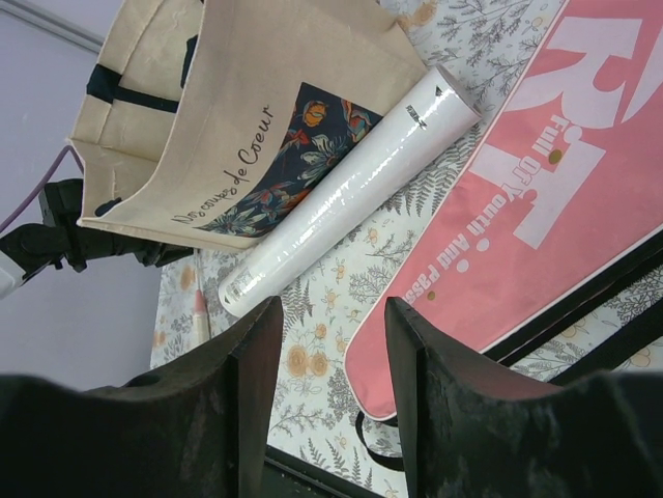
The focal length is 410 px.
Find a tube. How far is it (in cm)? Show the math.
Location: (347, 192)
Opposite edges: (324, 178), (365, 218)
Span in pixels = √((365 − 324)² + (218 − 178)²) = 57 px
Physical span ≈ 6.2 cm
Distance from the camera = focal length × physical span / span in pixels = 410 × 6.2 / 57 = 44.6 cm
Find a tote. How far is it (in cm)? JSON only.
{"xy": [207, 125], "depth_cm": 31.0}
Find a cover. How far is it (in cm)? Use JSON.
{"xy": [539, 208], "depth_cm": 31.2}
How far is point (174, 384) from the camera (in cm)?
7.1
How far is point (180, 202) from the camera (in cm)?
38.1
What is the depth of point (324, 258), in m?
0.51
